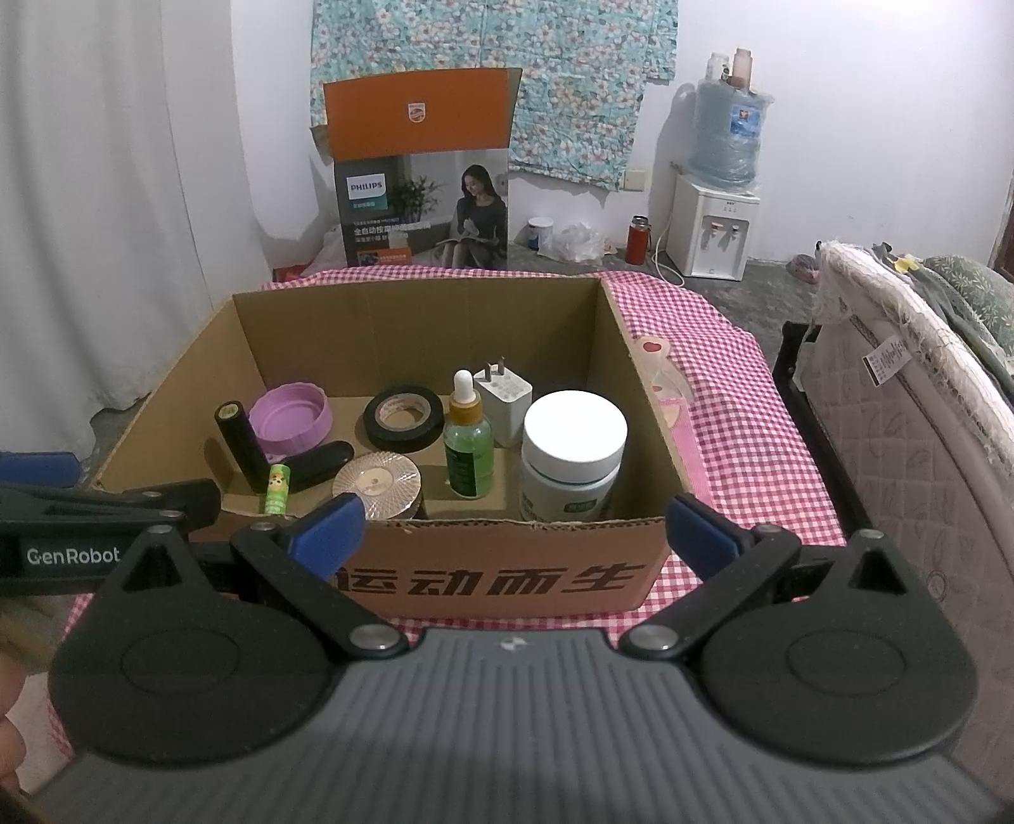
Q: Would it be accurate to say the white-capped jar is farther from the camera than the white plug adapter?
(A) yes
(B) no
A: (B)
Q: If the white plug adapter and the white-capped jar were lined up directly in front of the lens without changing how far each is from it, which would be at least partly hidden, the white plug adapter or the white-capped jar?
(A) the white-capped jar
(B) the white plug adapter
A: (B)
